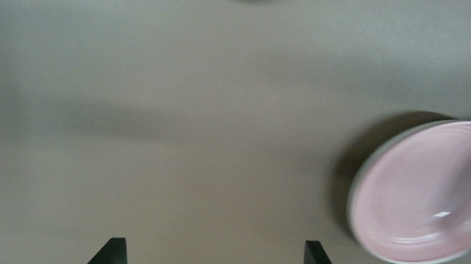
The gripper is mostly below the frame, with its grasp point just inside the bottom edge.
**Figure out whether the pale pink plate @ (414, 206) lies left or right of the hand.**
Right.

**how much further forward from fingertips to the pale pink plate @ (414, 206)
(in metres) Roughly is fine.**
0.19 m.

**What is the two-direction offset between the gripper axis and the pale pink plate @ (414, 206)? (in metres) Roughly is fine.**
0.23 m right / 0.03 m down.

